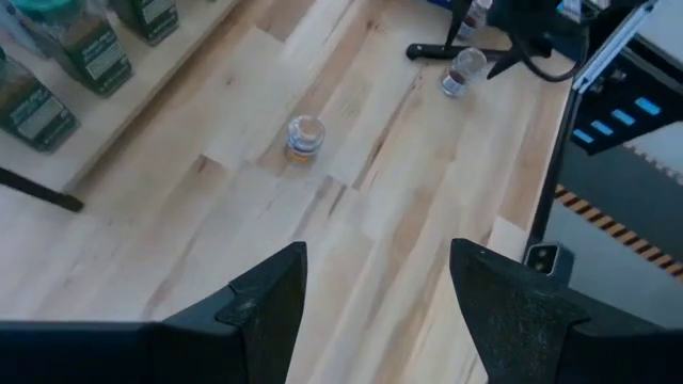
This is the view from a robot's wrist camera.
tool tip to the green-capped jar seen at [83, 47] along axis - 19.2 centimetres
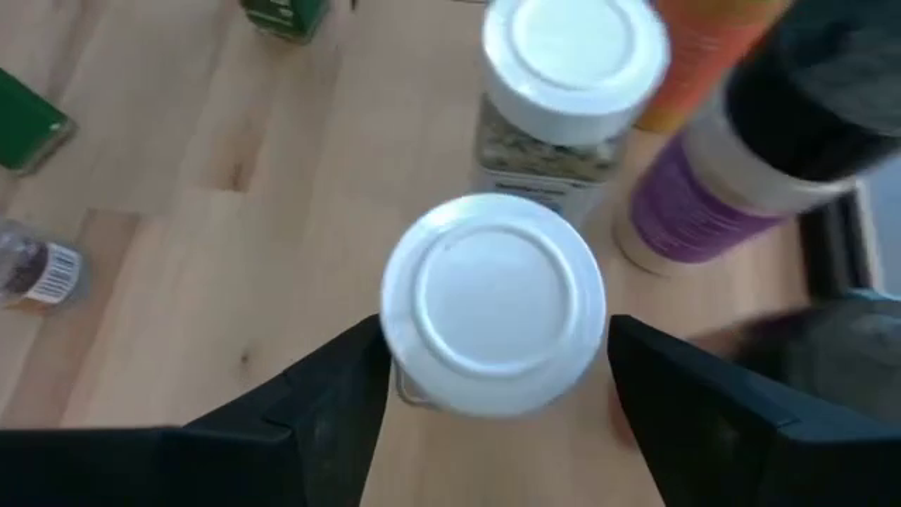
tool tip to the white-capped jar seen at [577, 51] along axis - 2.3 centimetres
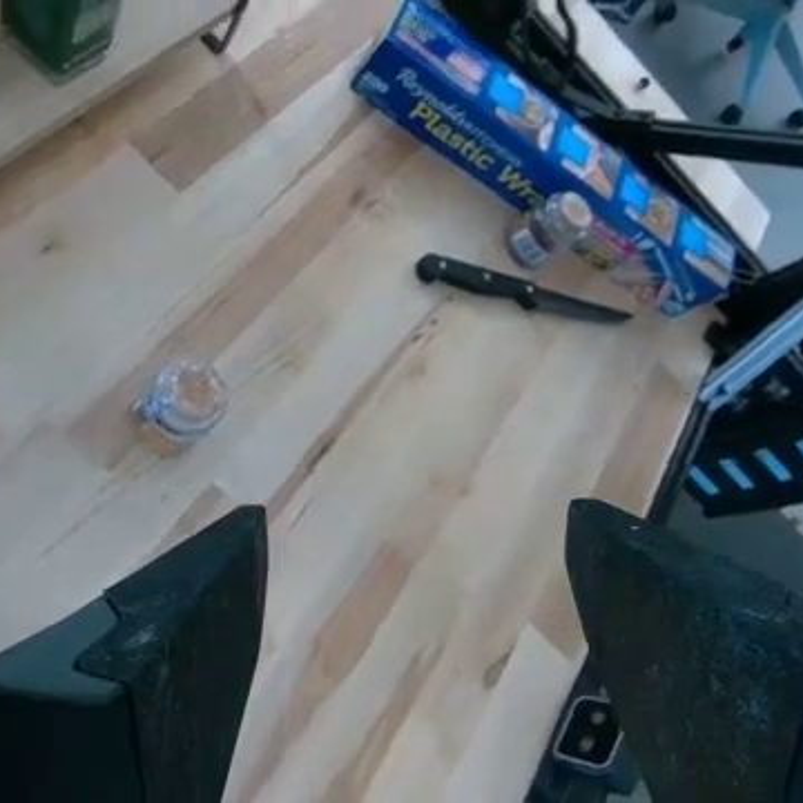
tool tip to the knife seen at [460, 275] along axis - 43.0 centimetres
